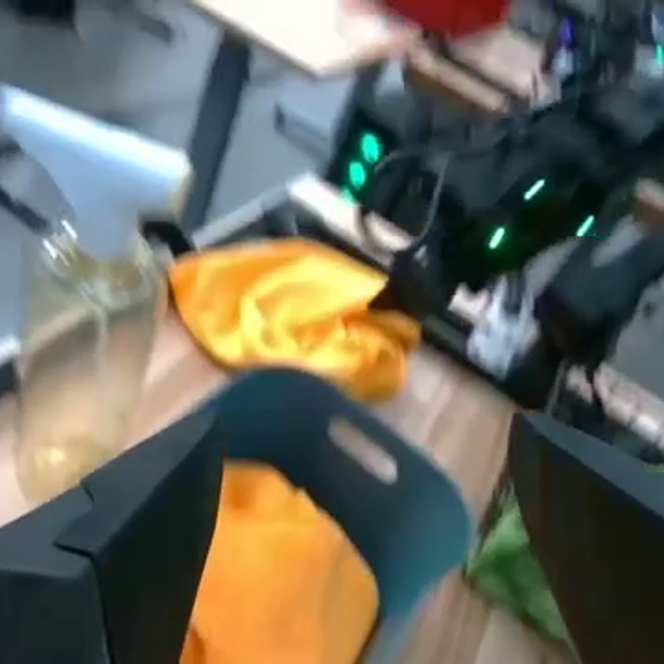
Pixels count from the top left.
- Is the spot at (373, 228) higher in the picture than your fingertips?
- Yes.
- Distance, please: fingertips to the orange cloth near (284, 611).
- 288 mm.
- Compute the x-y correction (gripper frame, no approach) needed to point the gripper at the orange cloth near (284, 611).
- 31 mm left, then 220 mm down.
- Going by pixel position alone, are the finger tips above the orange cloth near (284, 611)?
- Yes.
